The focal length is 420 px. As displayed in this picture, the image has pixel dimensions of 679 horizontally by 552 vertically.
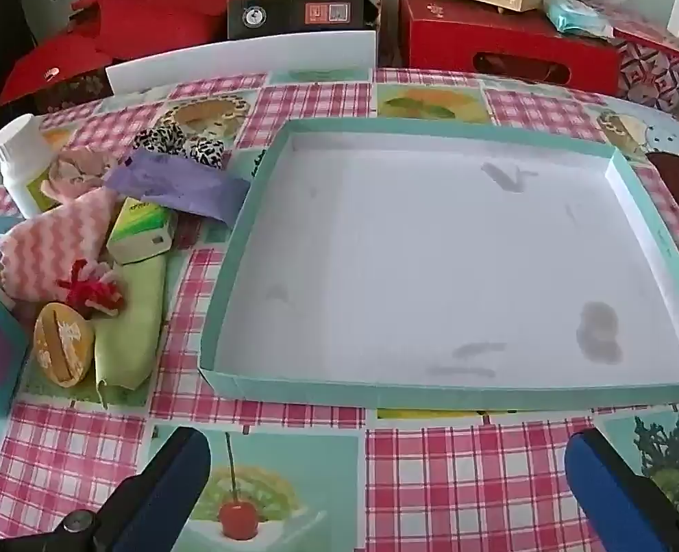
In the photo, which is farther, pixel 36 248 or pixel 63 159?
pixel 63 159

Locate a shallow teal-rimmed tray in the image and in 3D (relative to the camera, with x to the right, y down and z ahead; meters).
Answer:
[360, 392], at (0.009, 0.052, 0.184)

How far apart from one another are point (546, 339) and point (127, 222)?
0.280 m

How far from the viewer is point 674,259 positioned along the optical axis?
0.715 feet

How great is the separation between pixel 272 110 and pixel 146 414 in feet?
1.021

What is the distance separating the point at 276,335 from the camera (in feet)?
0.749

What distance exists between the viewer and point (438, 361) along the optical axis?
0.210m

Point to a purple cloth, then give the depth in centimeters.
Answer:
(179,183), 27.9 centimeters

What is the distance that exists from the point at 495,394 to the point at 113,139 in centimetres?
45.0

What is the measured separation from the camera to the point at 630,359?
19.8 centimetres

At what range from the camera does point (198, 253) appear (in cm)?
27.7

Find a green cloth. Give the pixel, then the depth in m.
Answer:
(133, 312), 0.241 m

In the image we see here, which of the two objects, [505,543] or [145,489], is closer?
[145,489]

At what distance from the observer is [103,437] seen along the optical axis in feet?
0.650

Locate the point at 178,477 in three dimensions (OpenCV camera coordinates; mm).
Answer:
(-38, 45, 83)

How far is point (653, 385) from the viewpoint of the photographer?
16.2cm

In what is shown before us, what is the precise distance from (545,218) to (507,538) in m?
0.217

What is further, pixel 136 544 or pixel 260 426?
pixel 260 426

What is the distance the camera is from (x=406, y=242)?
0.871 ft

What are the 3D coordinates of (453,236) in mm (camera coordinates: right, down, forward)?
(74, -26, 267)
